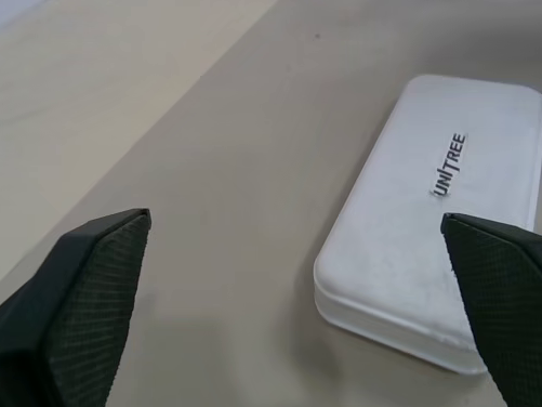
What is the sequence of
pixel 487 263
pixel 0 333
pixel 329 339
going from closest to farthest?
pixel 0 333 < pixel 487 263 < pixel 329 339

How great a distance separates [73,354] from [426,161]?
0.671 feet

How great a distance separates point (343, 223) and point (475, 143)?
97 mm

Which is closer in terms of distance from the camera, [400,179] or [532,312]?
[532,312]

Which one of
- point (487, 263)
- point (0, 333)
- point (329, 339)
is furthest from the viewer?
point (329, 339)

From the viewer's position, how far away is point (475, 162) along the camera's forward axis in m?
0.224

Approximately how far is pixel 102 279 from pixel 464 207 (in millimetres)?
176

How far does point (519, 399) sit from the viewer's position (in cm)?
7.3

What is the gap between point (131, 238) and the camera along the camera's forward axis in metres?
0.090

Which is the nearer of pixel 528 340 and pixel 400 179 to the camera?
pixel 528 340

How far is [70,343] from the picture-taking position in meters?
0.063

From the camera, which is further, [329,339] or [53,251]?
[329,339]

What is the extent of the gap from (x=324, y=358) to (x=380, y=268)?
45 mm

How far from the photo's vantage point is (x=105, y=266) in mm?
76

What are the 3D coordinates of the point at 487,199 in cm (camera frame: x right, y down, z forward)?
(10.4, -0.2, 20.5)

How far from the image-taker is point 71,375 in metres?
0.063

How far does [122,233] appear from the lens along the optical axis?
0.280 feet

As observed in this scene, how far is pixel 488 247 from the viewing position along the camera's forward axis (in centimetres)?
8.4

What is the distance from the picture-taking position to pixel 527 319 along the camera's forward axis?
2.81 inches

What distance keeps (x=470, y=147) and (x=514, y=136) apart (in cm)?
2.7

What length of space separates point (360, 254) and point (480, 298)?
0.097 meters

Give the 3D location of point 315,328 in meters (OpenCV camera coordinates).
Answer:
(0.020, 0.055, 0.190)

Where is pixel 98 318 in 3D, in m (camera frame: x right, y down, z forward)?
(-0.029, 0.019, 0.072)
